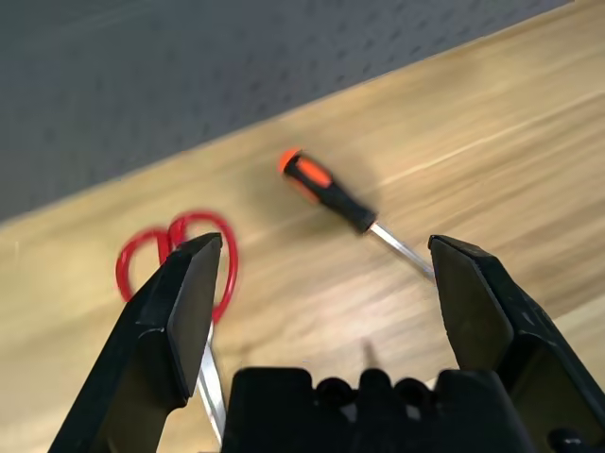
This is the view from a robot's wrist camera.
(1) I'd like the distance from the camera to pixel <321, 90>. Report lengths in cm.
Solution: The camera is 31.0 centimetres from pixel <321, 90>.
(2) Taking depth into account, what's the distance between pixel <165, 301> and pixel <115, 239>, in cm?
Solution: About 22.9 centimetres.
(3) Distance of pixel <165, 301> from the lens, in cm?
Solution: It's about 8.6 centimetres away.
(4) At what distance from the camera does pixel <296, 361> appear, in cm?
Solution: 23.9 centimetres from the camera.
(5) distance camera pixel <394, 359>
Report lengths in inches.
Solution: Looks like 9.2 inches.
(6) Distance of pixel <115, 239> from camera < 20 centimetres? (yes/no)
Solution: No.
